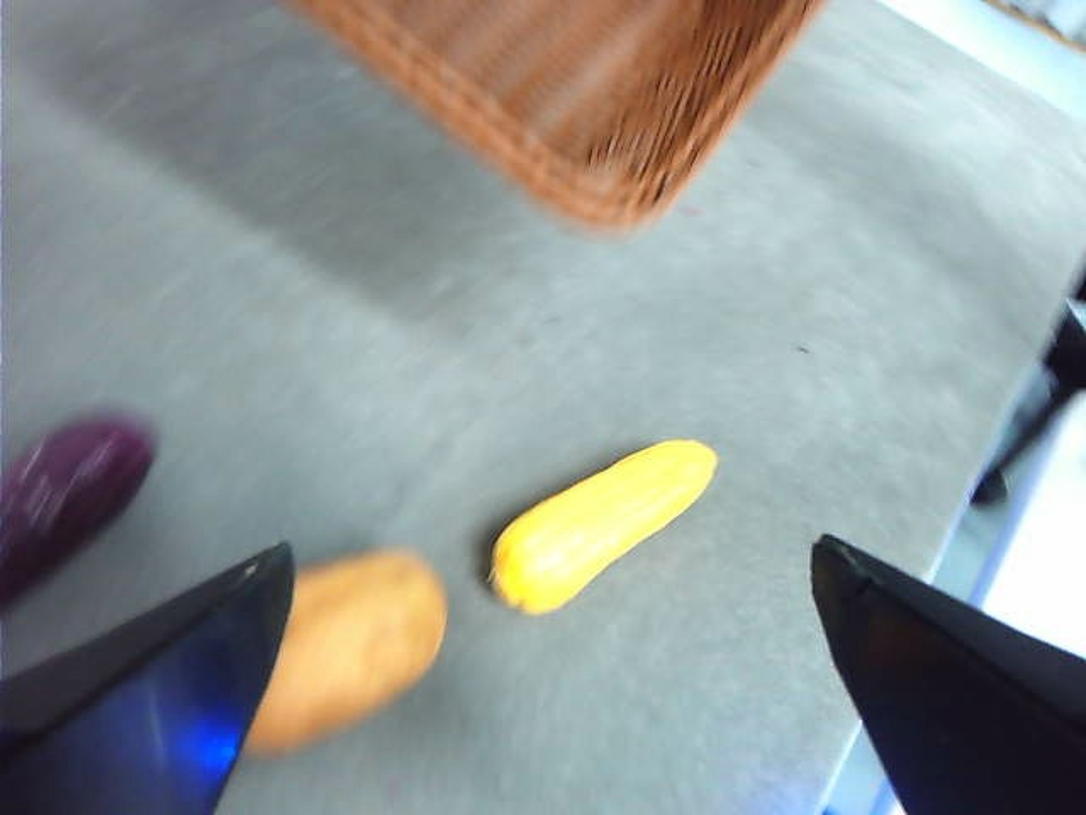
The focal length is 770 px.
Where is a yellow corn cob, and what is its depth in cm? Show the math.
Position in the image: (570, 535)
Endpoints: (576, 485), (627, 551)
Span in the image = sqrt((627 - 576)**2 + (551 - 485)**2) = 83 px
Actual span ~ 3.9 cm
Distance from the camera = focal length * actual span / span in the image = 770 * 3.9 / 83 = 36.2 cm
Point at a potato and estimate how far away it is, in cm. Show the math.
Position in the image: (363, 632)
Endpoints: (331, 732), (387, 550)
Span in the image = sqrt((387 - 331)**2 + (732 - 550)**2) = 190 px
Actual span ~ 7.2 cm
Distance from the camera = focal length * actual span / span in the image = 770 * 7.2 / 190 = 29.2 cm
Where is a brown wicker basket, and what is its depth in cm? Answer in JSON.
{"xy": [598, 101], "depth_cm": 41.7}
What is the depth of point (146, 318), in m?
0.413
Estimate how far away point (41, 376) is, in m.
0.382
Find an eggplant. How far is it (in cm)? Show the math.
Position in the image: (77, 479)
Endpoints: (25, 452), (92, 537)
Span in the image = sqrt((92 - 25)**2 + (537 - 452)**2) = 108 px
Actual span ~ 4.4 cm
Distance from the camera = focal length * actual span / span in the image = 770 * 4.4 / 108 = 31.4 cm
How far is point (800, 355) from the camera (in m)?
0.503
